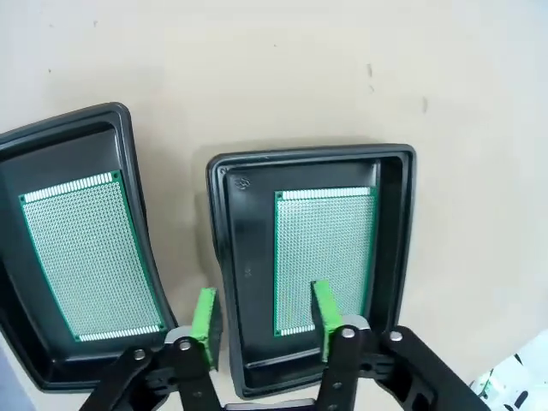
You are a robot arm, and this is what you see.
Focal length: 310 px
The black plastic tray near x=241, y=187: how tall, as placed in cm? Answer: about 3.1cm
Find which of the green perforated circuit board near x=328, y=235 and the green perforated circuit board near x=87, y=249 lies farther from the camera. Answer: the green perforated circuit board near x=328, y=235
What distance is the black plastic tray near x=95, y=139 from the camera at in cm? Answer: about 16.4cm
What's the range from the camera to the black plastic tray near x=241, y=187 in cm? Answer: about 19.8cm
